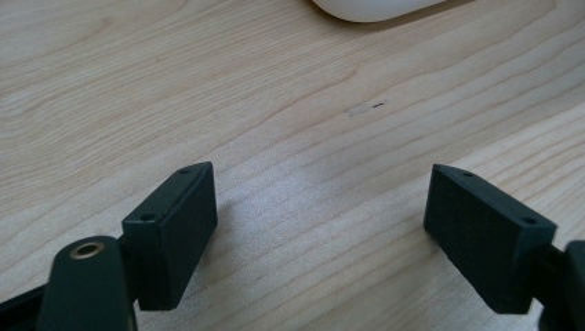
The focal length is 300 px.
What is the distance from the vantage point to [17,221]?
10.3 cm

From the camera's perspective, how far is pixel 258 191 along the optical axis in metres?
0.109

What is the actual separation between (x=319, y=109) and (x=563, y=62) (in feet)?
0.401

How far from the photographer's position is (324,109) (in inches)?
5.02

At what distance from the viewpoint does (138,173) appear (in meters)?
0.112

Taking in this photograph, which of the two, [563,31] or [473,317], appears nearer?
[473,317]

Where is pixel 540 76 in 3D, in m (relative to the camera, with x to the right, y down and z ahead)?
(0.116, -0.041, 0.138)

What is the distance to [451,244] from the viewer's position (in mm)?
79

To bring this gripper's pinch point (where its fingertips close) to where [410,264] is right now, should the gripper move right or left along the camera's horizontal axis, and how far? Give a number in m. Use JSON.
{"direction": "right", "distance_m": 0.028}

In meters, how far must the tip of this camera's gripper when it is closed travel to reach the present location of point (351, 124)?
0.030

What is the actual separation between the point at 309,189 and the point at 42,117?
11.6 cm

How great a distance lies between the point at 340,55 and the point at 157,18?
0.098 meters

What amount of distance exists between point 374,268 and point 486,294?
0.035m

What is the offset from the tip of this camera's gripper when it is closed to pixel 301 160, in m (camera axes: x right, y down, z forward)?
(-0.007, -0.008, 0.003)

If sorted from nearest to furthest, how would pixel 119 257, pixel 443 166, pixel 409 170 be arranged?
pixel 119 257
pixel 443 166
pixel 409 170

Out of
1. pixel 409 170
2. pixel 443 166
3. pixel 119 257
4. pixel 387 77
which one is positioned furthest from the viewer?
pixel 387 77

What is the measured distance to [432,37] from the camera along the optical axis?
0.151m

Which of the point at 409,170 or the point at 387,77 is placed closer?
the point at 409,170

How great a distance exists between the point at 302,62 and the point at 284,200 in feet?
0.231

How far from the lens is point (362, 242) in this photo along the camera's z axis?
0.100 m

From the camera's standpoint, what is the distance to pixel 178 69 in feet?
0.453

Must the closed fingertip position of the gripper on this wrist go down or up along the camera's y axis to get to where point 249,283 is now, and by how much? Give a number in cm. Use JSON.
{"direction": "down", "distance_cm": 3.1}

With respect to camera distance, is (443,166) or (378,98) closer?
(443,166)

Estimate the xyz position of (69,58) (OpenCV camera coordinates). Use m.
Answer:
(-0.106, -0.051, 0.141)

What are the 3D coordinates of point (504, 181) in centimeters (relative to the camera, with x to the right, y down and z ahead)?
(8.0, 0.6, 11.2)

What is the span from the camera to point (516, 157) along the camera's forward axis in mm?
116
